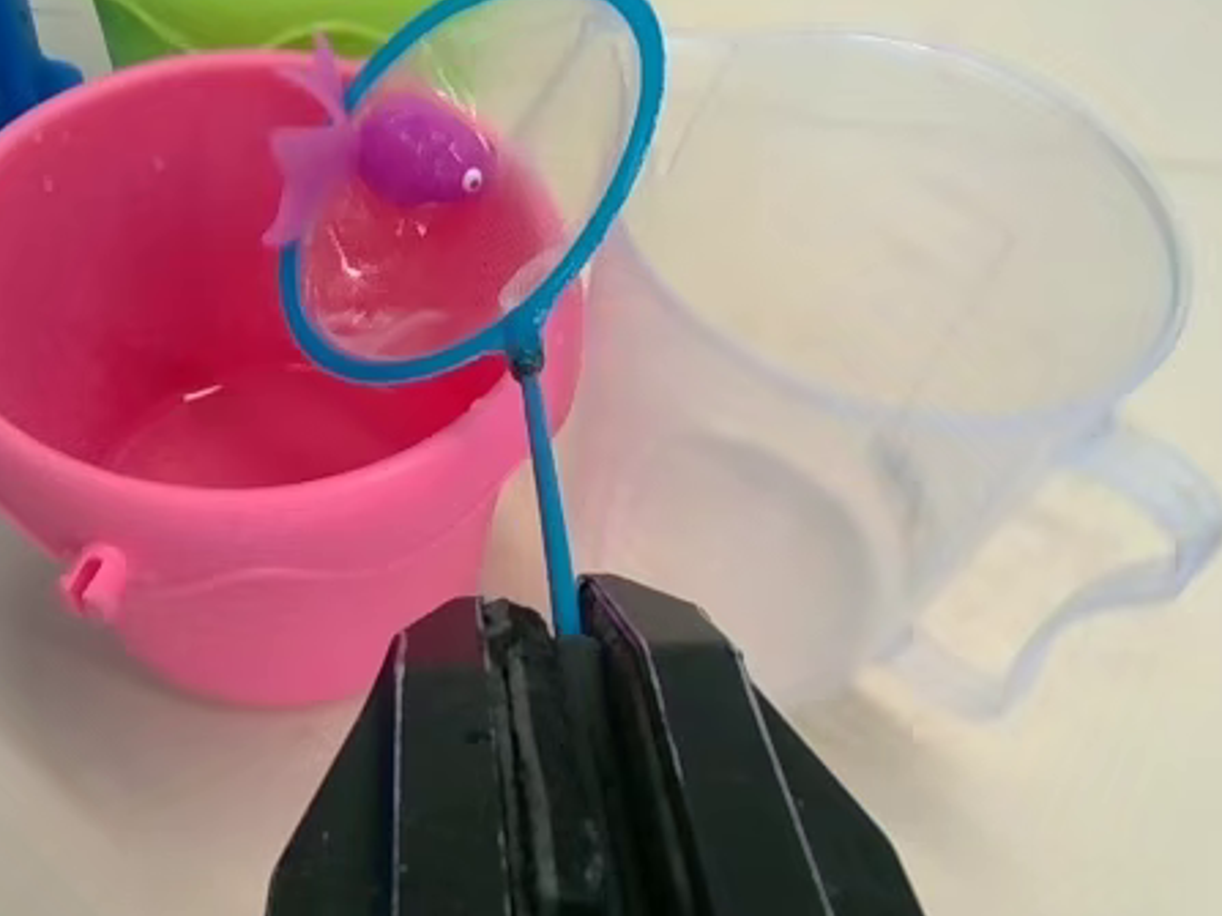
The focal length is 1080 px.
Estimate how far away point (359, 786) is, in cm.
6.5
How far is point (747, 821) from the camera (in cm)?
6.2
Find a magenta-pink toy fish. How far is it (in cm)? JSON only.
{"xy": [416, 154], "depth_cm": 18.4}
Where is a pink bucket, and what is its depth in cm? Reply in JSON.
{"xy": [261, 515], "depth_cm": 15.9}
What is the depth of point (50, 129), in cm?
20.2
